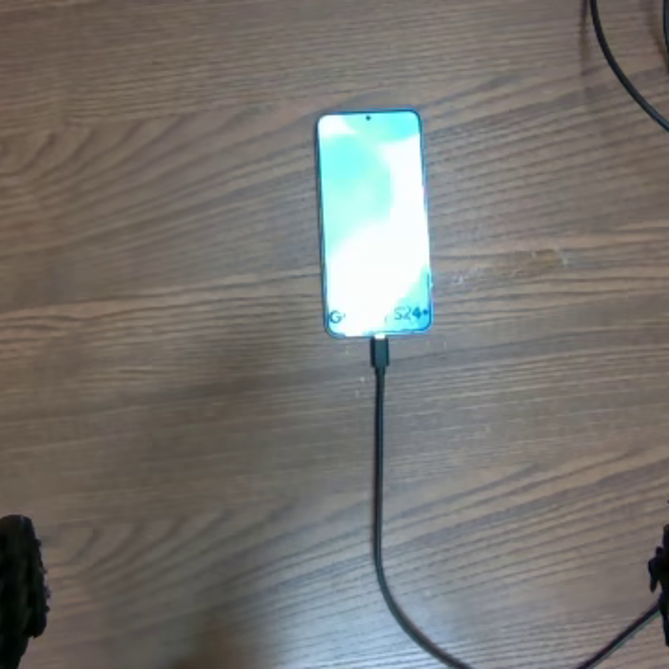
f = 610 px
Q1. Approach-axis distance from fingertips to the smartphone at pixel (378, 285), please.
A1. Around 32.8 cm.

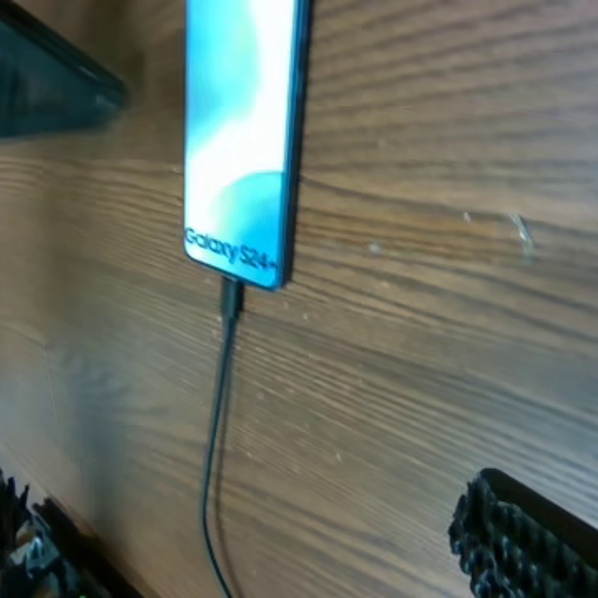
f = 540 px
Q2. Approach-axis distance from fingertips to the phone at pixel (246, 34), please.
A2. Around 19.2 cm.

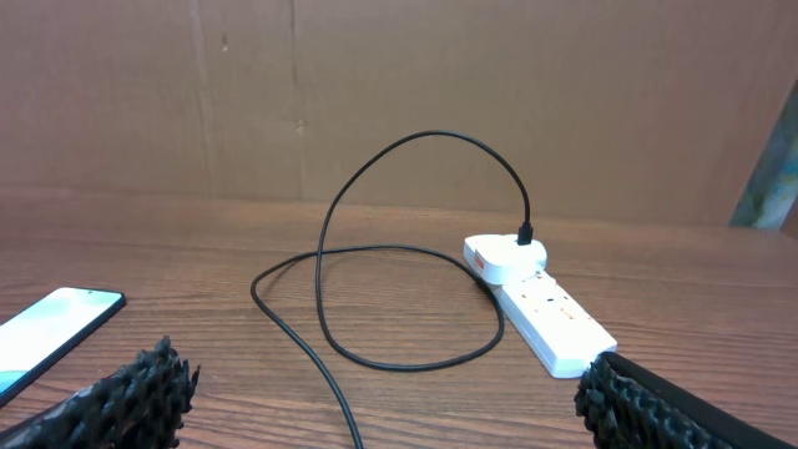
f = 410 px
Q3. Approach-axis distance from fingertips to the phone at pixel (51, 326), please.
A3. Around 20.9 cm.

